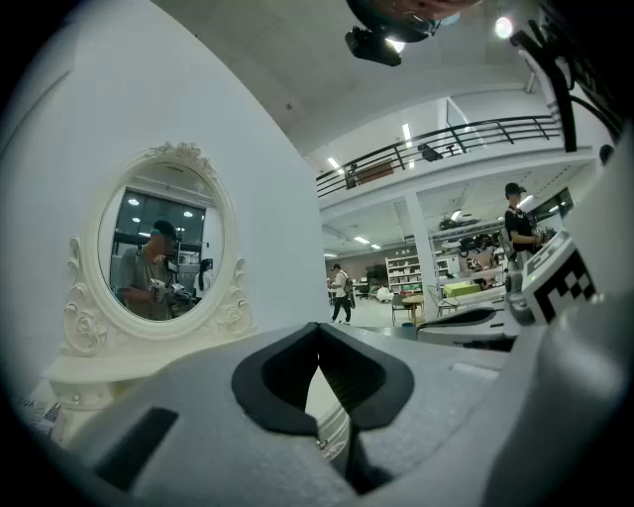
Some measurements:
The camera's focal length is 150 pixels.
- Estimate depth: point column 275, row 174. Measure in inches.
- 35.4 inches.
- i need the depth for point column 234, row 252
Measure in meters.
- 0.555 meters.
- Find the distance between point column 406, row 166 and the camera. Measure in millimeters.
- 2979 millimeters.
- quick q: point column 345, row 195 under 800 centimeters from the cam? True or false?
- True.
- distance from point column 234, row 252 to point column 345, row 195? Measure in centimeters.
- 325.0 centimeters.
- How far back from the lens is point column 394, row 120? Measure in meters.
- 3.270 meters.
